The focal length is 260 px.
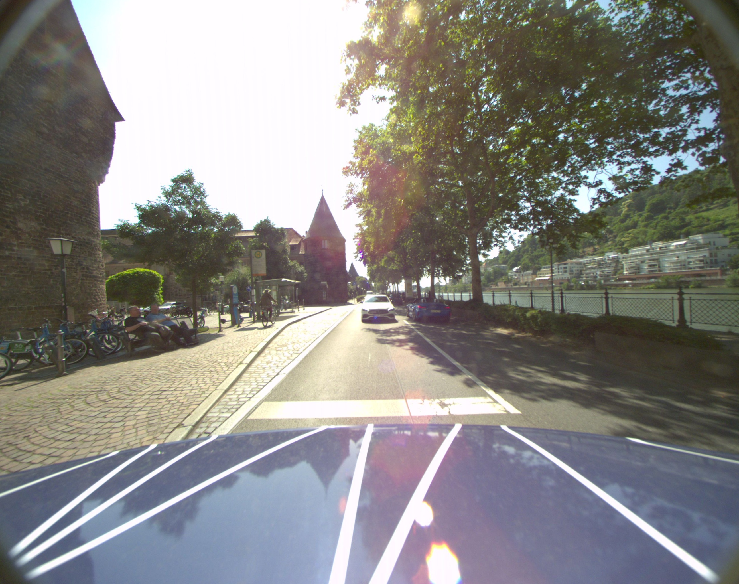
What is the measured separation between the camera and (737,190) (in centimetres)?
440

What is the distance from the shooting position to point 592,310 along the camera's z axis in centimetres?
1133

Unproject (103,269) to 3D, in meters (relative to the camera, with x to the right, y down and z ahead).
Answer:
(-16.77, -1.56, 16.28)

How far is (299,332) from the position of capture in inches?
434

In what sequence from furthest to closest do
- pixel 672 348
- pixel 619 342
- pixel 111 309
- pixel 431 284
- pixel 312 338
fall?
1. pixel 431 284
2. pixel 111 309
3. pixel 312 338
4. pixel 619 342
5. pixel 672 348

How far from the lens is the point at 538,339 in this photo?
8625 millimetres

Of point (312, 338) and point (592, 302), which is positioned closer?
point (312, 338)

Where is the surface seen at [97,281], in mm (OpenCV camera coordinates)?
(-16344, -801, 15480)

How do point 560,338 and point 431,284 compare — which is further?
point 431,284

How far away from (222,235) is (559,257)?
17622 mm

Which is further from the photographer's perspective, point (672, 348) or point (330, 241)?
point (330, 241)

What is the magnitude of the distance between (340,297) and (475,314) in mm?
34266

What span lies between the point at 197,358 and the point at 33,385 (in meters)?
2.70

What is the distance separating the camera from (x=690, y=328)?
25.7ft

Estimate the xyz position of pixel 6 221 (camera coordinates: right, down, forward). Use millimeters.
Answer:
(-15998, -3222, 11407)

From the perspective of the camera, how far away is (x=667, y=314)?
843 cm

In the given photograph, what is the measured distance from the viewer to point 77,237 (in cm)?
1439

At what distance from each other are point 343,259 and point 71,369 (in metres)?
42.1

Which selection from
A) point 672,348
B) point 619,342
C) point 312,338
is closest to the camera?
point 672,348

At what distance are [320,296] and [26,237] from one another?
34214 mm

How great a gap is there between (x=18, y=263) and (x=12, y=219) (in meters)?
1.94

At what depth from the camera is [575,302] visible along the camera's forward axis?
12314mm

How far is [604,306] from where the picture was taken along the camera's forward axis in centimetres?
1076
